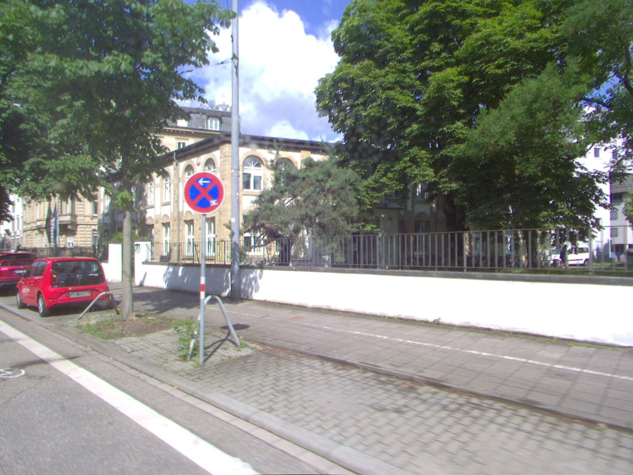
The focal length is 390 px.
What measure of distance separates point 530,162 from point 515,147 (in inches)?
96.0

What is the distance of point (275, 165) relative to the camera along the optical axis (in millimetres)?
17648

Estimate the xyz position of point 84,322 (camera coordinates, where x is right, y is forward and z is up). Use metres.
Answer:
(-4.81, 7.78, -1.68)

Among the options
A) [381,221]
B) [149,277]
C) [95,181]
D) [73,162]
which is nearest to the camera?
[149,277]

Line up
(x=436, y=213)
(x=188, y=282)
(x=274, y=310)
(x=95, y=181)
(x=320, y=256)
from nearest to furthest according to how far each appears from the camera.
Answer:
1. (x=274, y=310)
2. (x=188, y=282)
3. (x=95, y=181)
4. (x=320, y=256)
5. (x=436, y=213)

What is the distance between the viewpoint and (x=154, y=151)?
7738mm

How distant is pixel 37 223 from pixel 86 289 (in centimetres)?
4953

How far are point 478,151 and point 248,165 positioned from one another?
17052mm

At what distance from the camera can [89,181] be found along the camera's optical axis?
1772 centimetres

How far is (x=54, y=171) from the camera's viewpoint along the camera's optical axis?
16.7 metres

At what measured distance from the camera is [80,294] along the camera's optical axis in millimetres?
9800

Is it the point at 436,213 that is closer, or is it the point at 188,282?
the point at 188,282

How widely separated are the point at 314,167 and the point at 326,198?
209 cm

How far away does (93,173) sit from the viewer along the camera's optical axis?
21151mm

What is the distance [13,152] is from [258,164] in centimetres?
1356

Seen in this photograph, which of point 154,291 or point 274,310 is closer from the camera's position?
point 274,310

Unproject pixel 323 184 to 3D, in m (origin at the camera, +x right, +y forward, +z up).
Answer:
(0.30, 16.97, 2.21)

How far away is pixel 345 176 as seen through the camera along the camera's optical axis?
54.3ft

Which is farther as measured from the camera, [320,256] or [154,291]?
[320,256]

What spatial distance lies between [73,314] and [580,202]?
15063 millimetres

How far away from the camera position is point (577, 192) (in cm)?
1292

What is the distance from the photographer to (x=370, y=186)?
17.4 meters

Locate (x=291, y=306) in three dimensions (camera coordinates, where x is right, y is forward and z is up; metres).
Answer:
(-0.64, 9.90, -1.70)
